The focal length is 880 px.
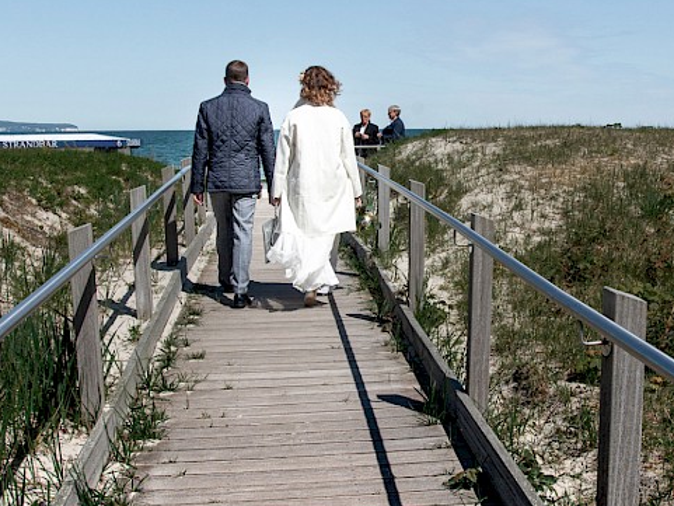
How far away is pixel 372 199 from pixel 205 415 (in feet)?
32.8

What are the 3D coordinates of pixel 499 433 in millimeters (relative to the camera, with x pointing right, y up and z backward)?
(923, -1022, -4937)

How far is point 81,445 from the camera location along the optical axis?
4694mm

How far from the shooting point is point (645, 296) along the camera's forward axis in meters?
6.75

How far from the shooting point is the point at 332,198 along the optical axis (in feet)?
25.9

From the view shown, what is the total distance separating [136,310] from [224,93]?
2.08m

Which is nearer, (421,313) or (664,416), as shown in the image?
(664,416)

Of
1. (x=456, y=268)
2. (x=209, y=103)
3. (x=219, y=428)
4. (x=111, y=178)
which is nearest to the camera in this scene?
(x=219, y=428)

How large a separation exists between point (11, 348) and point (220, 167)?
3438mm

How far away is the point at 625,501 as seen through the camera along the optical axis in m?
2.78

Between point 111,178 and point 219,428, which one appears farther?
point 111,178

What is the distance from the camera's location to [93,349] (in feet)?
15.7

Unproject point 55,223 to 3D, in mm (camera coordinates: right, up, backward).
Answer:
(-3902, 423, -12772)

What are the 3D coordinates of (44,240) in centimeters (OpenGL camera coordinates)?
(-371, 17, -1170)

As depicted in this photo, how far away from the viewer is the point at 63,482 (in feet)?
13.2

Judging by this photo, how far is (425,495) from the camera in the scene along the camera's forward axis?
422 cm

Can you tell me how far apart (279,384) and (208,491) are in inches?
66.3

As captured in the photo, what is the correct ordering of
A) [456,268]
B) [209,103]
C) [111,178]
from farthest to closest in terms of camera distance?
[111,178], [456,268], [209,103]

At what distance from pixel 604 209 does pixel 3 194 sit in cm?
801

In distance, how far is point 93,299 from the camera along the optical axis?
474 centimetres

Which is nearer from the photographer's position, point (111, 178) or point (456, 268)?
point (456, 268)

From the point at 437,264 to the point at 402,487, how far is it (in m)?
6.07

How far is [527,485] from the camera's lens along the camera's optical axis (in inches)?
144
